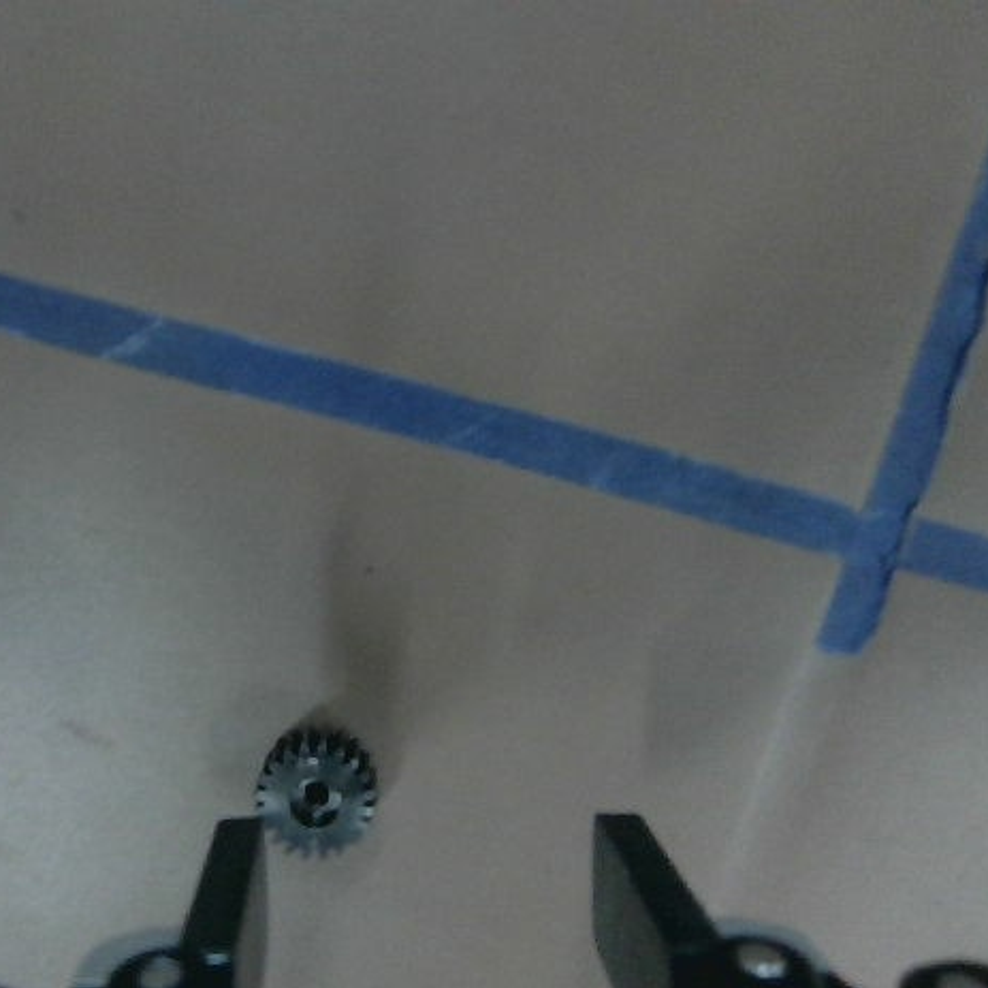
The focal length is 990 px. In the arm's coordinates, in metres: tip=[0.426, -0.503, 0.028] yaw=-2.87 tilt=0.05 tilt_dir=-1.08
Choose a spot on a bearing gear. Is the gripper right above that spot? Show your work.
Bearing gear: at (321, 794)
Going straight down, the gripper lands at: (417, 797)
Gap right in the picture ≈ -0.018 m
Gap up in the picture ≈ 0.002 m
Picture right, in the arm's axes = (cos(yaw), sin(yaw)) = (cos(-2.87), sin(-2.87)) = (-0.963, -0.268)
Picture up, in the arm's axes = (-sin(yaw), cos(yaw)) = (0.268, -0.963)
Move = gap right × picture right + gap up × picture up = -0.018 × (-0.963, -0.268) + 0.002 × (0.268, -0.963) = (0.018, 0.003) m
Target = tip + move = (0.426, -0.503) + (0.018, 0.003) = (0.444, -0.500) m
Length of the move = √(0.018² + 0.003²) = 0.018 m
Lined up (within 0.02 m)? 0.018 < 0.02, so yes
